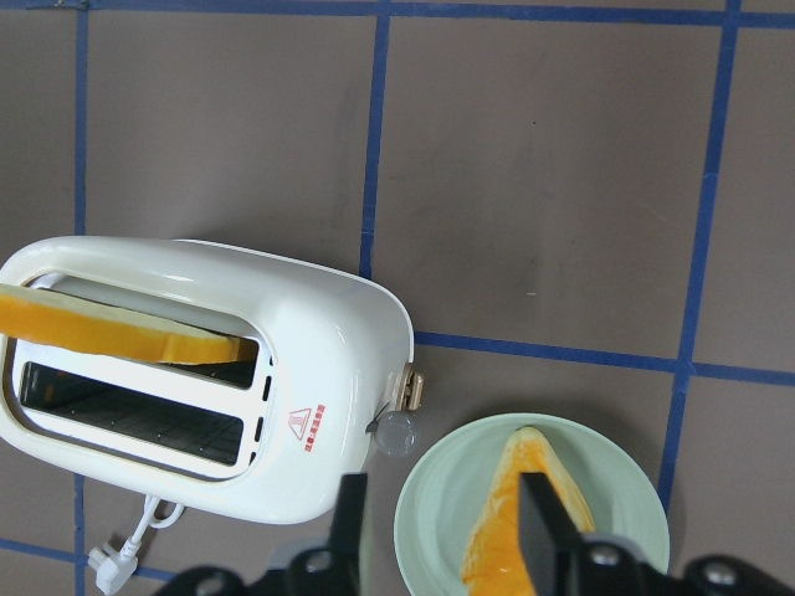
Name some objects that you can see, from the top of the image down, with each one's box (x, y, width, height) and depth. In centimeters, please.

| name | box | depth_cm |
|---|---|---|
| white toaster | [0, 237, 421, 287] | 29.4 |
| orange bread slice | [0, 284, 256, 80] | 22.4 |
| light green plate | [394, 413, 276, 183] | 45.5 |
| orange bread slice | [461, 427, 134, 169] | 41.1 |

